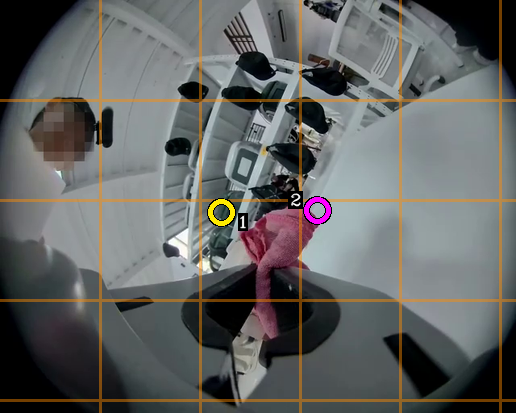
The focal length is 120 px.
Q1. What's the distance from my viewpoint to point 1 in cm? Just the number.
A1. 100.5

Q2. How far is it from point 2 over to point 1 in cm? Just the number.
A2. 78.3

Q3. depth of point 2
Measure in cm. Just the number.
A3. 48.3

